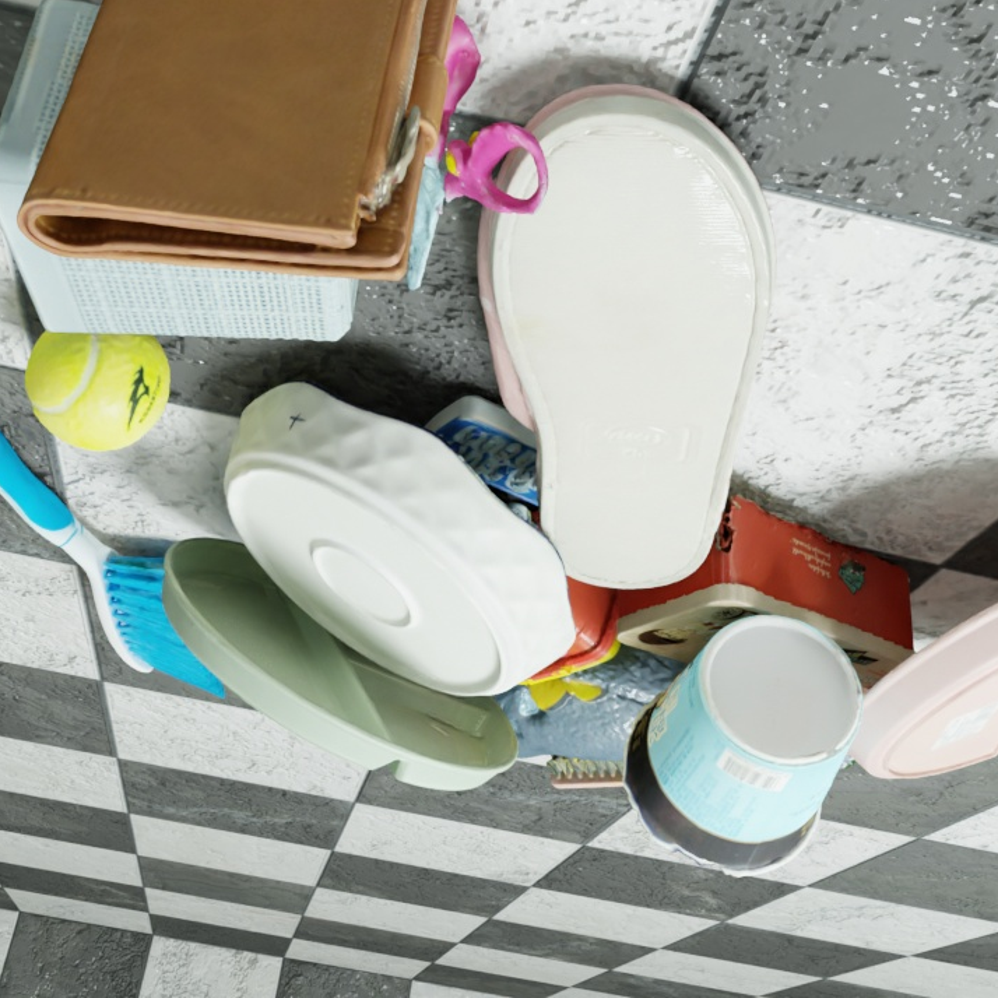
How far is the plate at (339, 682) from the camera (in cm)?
73.2
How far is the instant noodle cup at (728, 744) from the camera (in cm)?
64.8
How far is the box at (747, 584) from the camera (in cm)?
70.2
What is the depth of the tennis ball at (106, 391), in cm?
59.9
